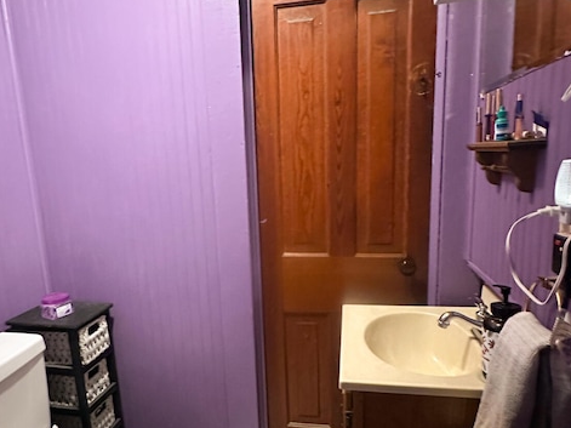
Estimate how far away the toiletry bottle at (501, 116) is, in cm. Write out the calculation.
Endpoints: (500, 91), (499, 140)
Real size ≈ 11.9 cm
Size in the image = √((500 − 499)² + (140 − 91)²) = 49 px
Focal length ≈ 420 px
Distance = focal length × real size / size in the image = 420 × 11.9 / 49 = 102.0 cm
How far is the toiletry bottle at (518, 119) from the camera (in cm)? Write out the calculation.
Endpoints: (520, 94), (518, 139)
Real size ≈ 10.7 cm
Size in the image = √((520 − 518)² + (139 − 94)²) = 45 px
Distance = focal length × real size / size in the image = 420 × 10.7 / 45 = 99.9 cm
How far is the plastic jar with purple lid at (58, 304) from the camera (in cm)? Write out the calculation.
Endpoints: (40, 306), (73, 306)
Real size ≈ 12.7 cm
Size in the image = 73 − 40 = 33 px
Distance = focal length × real size / size in the image = 420 × 12.7 / 33 = 161.6 cm
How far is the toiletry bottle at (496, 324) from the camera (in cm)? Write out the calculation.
Endpoints: (518, 304), (484, 376)
Real size ≈ 19.1 cm
Size in the image = √((518 − 484)² + (376 − 304)²) = 80 px
Distance = focal length × real size / size in the image = 420 × 19.1 / 80 = 100.3 cm
